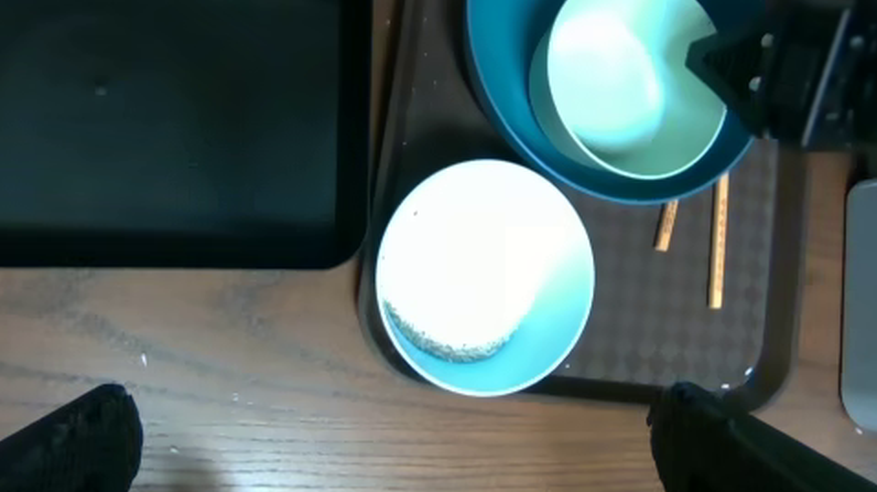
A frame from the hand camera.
### What is the current distance between the fingertips and the white bowl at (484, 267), in centimeters? Leave out the unit.
25.0

